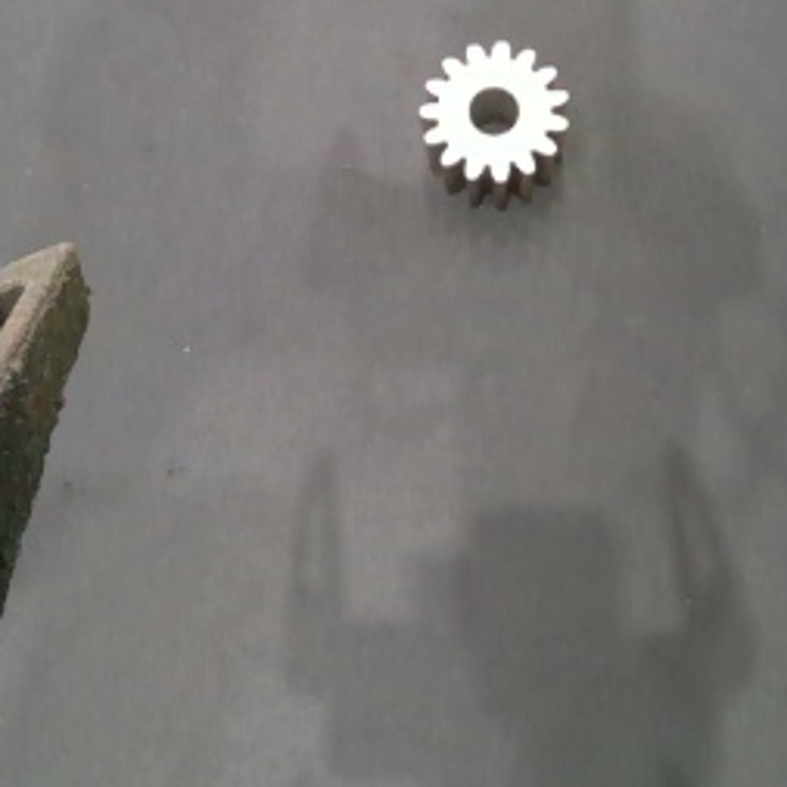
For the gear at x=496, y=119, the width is 4.0 centimetres.
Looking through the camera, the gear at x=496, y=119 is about 30.4 centimetres away.
